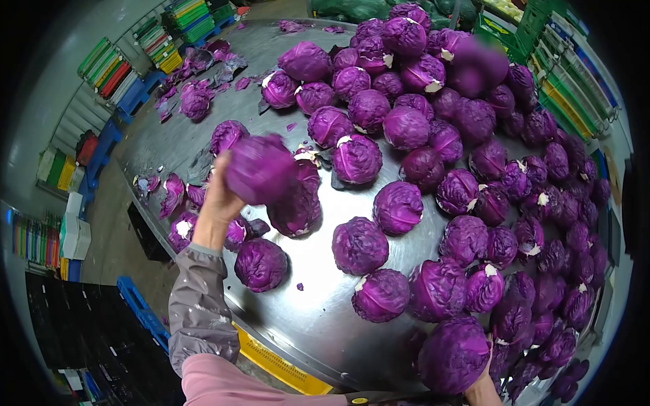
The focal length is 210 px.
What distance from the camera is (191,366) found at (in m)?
0.16

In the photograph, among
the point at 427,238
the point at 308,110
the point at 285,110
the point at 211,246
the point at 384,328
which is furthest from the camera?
the point at 285,110

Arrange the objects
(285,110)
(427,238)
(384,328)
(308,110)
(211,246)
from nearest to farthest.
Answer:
(211,246), (384,328), (427,238), (308,110), (285,110)

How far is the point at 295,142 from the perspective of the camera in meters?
0.54

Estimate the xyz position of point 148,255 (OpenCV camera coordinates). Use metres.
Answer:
(-1.476, 0.429, 1.253)

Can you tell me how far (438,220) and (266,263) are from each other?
39.3cm

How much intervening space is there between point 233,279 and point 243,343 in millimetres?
687

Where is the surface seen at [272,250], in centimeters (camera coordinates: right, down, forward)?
(-10.0, 9.0, 38.5)

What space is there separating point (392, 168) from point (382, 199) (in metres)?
0.14

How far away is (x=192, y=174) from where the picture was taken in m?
0.54

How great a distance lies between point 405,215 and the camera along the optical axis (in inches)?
15.05

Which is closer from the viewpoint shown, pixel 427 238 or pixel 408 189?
pixel 408 189

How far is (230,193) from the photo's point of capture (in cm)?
30.6

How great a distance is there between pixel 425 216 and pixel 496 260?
0.21 meters

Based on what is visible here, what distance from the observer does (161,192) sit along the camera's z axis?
552 millimetres

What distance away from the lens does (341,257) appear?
0.36 metres

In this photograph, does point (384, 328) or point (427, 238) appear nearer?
point (384, 328)

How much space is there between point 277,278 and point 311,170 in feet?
0.79

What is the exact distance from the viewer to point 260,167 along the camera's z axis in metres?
0.26

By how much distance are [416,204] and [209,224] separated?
0.36 metres

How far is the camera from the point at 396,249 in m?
0.44

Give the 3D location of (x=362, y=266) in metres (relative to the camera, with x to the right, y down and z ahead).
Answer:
(0.066, 0.110, 0.353)

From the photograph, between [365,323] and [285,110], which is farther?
[285,110]
